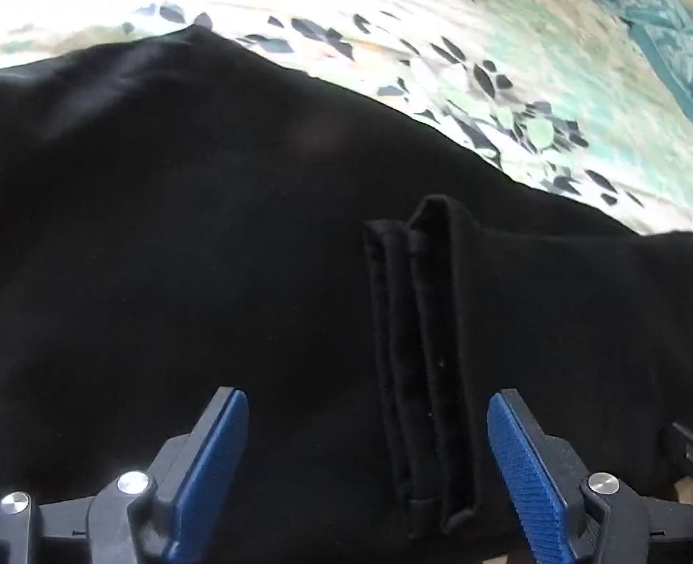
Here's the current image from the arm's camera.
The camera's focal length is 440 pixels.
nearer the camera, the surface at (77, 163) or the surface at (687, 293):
the surface at (77, 163)
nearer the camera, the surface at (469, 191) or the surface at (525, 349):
the surface at (525, 349)
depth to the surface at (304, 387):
15.3cm
